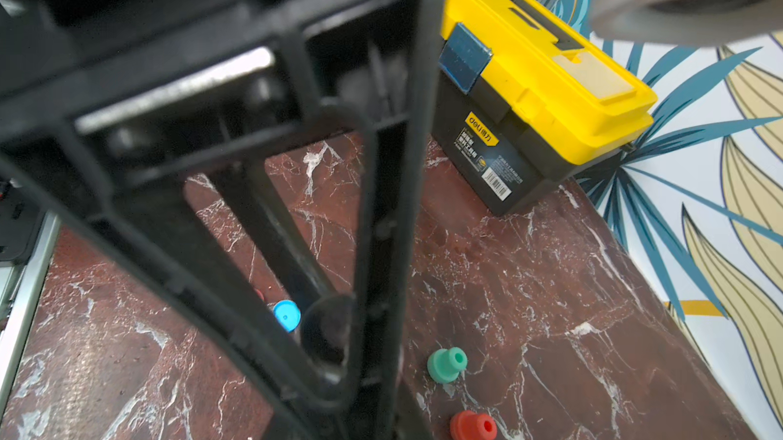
### Left or right: which way must the jaws travel to line up with the teal-green cylindrical plastic stamp seen at x=448, y=360?
(A) right
(B) left
A

### Which way is the red cap seen at x=471, y=426 from the gripper, left or right?
(A) right
(B) left
A

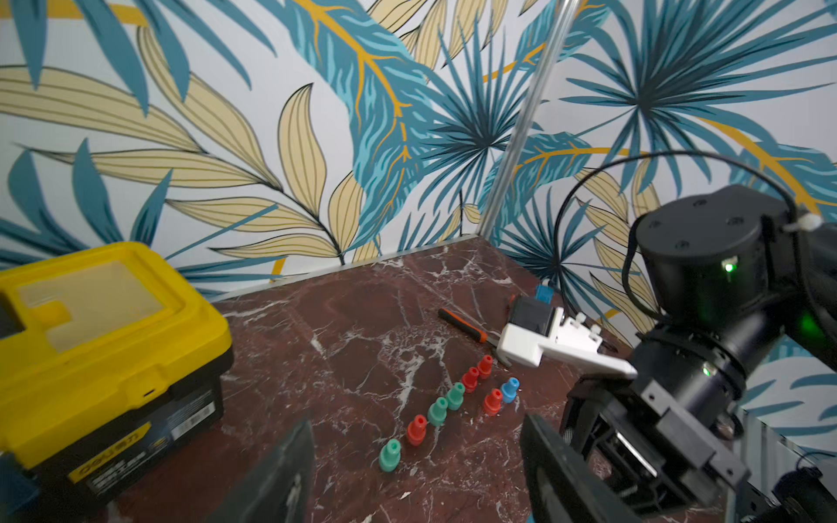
### Left or right: which way must the jaws travel to line up with the yellow toolbox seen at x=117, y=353?
(A) left
(B) right
A

### Which way is the teal-green cylindrical plastic stamp seen at x=390, y=453 from the gripper, left or right?
(A) right
(B) left
B

